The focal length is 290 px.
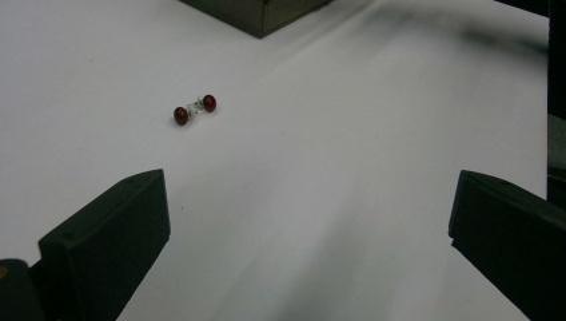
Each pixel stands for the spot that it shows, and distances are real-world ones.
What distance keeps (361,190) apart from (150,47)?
210 mm

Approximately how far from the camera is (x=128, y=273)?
2.81 inches

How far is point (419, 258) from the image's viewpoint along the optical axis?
0.497ft

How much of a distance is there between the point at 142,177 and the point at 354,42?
0.910 feet

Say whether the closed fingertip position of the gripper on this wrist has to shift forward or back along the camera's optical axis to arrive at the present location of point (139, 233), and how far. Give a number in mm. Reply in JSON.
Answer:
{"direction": "back", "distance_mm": 37}

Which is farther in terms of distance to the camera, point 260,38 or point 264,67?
point 260,38

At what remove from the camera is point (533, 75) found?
307 mm

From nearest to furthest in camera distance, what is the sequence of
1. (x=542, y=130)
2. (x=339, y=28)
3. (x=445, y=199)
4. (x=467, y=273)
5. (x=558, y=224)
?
(x=558, y=224)
(x=467, y=273)
(x=445, y=199)
(x=542, y=130)
(x=339, y=28)

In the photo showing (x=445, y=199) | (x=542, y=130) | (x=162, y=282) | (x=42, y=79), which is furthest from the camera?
(x=542, y=130)

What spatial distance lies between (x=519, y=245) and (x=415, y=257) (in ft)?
0.299

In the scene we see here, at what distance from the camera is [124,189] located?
7.7cm

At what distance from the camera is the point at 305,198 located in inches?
6.57

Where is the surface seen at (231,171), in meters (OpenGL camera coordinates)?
(-0.030, -0.007, -0.173)

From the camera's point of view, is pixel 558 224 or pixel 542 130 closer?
pixel 558 224

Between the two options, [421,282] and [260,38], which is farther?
[260,38]

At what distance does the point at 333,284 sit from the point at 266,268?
3.3cm

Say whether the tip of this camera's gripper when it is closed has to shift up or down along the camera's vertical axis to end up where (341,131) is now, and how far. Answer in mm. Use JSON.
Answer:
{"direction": "up", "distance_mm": 27}

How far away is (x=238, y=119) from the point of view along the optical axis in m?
0.202

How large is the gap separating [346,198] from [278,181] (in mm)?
41

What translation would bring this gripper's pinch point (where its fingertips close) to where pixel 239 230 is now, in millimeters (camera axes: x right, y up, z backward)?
(-32, -30, -37)

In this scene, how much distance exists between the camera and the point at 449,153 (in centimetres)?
20.8

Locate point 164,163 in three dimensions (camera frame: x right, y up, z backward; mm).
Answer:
(-69, -2, -171)

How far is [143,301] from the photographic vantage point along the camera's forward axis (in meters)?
0.123

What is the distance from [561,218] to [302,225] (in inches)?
4.25

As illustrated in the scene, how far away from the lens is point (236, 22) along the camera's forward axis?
0.282 metres

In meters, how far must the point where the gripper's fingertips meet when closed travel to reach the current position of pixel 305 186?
0.060

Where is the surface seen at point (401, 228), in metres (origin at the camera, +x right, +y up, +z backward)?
(0.067, -0.038, -0.163)
